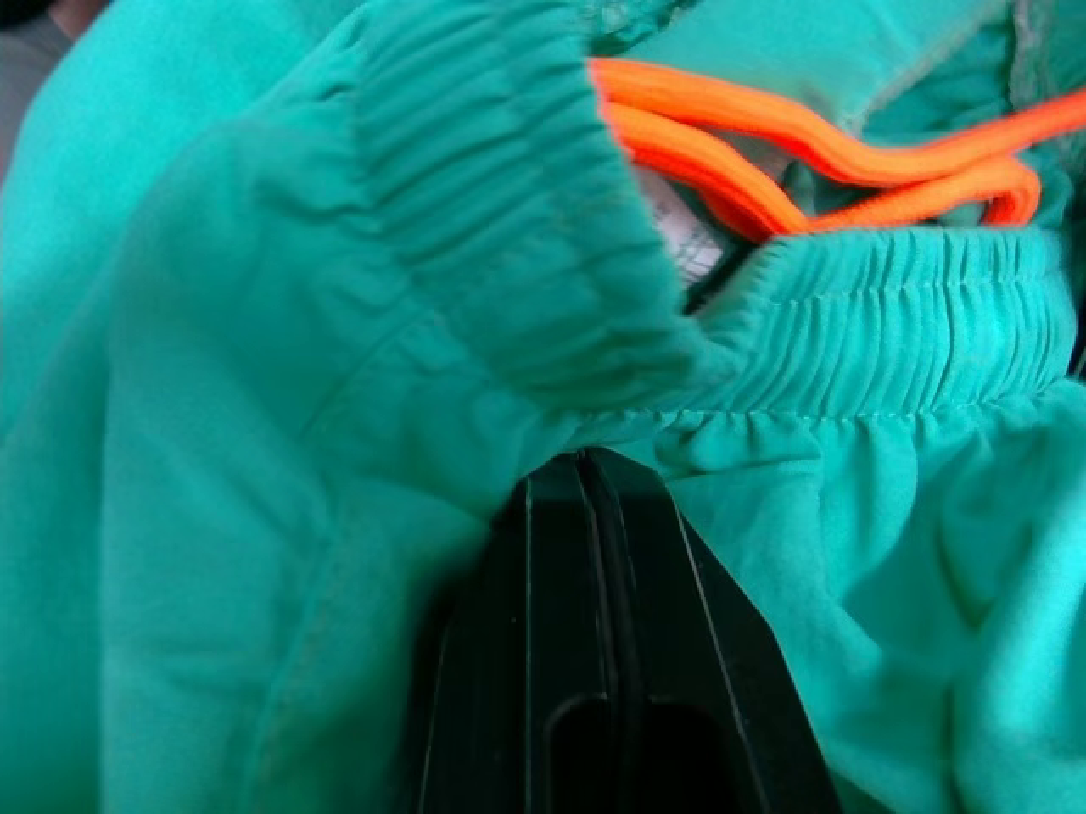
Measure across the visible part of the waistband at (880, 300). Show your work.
Physical span ≈ 2.7 cm
Opposite edges: (879, 232), (884, 413)
Span in pixels = √((884 - 879)² + (413 - 232)²) = 181 px
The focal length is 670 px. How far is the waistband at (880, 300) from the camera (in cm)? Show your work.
Distance from the camera = focal length · physical span / span in pixels = 670 · 2.7 / 181 = 10.0 cm
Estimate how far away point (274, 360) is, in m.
0.073
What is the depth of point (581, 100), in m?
0.068
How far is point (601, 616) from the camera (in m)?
0.062
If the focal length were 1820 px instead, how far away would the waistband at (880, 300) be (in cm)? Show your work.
Distance from the camera = focal length · physical span / span in pixels = 1820 · 2.7 / 181 = 27.1 cm
